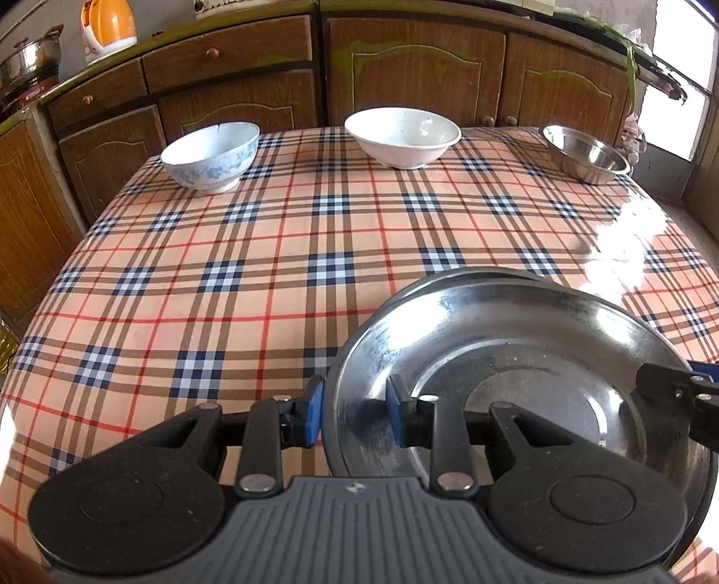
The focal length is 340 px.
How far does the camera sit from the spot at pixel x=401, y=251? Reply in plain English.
The estimated depth of the spot at pixel x=401, y=251 from the camera is 30.6 cm.
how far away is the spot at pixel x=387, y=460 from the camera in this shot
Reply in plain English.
In this image, the depth of the spot at pixel x=387, y=460 is roughly 14.7 cm.
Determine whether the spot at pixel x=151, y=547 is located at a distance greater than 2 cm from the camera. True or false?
true
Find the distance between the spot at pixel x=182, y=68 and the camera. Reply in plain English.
Relative to the camera, the spot at pixel x=182, y=68 sits at a depth of 50.1 cm.
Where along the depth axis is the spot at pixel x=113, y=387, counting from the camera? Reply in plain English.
The spot at pixel x=113, y=387 lies at roughly 21.0 cm from the camera.
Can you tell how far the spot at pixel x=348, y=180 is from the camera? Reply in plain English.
The range from the camera to the spot at pixel x=348, y=180 is 39.5 cm.
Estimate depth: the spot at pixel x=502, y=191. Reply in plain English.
The camera depth at the spot at pixel x=502, y=191 is 38.5 cm.
